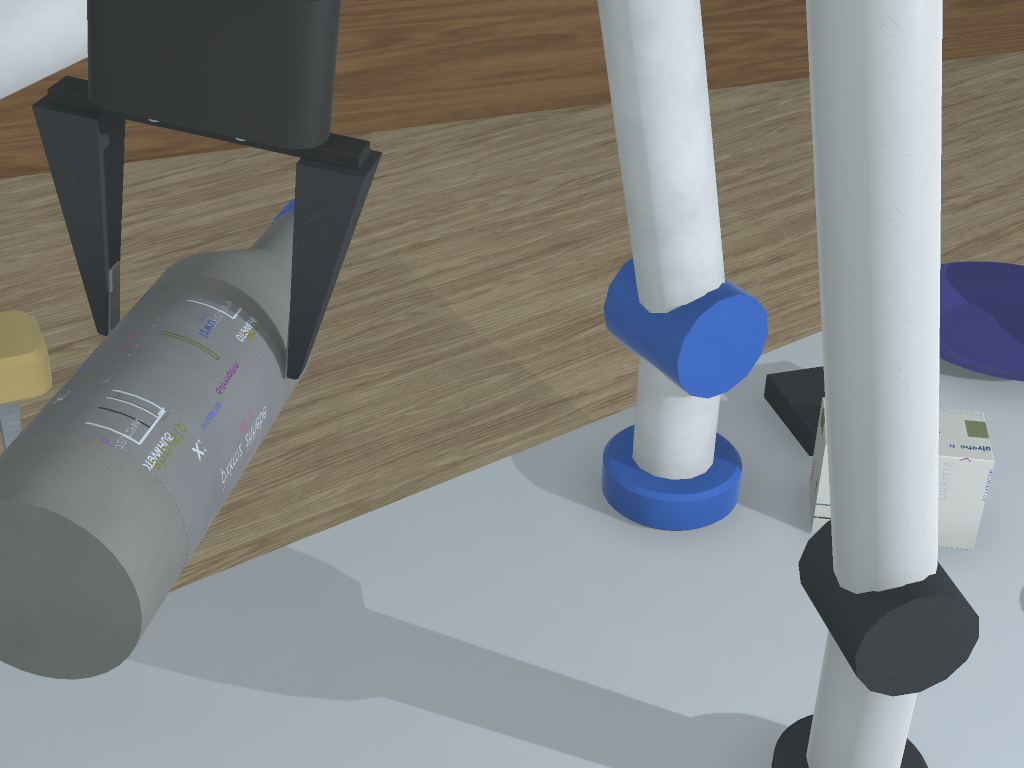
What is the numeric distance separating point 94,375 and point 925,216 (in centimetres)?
35.1

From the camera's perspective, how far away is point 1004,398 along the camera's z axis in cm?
123.7

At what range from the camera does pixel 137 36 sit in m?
0.507

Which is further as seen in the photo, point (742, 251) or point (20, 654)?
point (742, 251)

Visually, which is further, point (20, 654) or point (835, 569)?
point (835, 569)

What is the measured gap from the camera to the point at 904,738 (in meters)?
0.800

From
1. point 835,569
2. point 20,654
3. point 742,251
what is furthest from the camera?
point 742,251

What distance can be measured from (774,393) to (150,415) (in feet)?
2.595

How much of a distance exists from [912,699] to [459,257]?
221.3cm

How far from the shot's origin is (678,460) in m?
1.063

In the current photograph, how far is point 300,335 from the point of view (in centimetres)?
57.1

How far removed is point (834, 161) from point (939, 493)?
50.5 centimetres

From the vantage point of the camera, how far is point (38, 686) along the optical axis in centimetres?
93.1

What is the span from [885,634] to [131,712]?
485mm

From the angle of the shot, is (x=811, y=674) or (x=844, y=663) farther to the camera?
(x=811, y=674)

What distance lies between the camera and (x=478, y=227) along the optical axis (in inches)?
119.86

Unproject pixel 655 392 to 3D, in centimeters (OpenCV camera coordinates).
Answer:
(10.6, 0.6, 103.9)

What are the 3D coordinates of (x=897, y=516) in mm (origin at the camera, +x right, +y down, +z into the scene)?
(191, 66, 698)

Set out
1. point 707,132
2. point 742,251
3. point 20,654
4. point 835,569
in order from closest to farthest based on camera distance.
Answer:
point 20,654 < point 835,569 < point 707,132 < point 742,251

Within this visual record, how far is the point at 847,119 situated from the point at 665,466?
1.694 ft

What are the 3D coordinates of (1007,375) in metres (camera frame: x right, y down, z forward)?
(0.436, -0.007, 1.238)

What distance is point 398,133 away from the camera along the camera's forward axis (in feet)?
11.408

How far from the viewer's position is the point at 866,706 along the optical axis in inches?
30.51
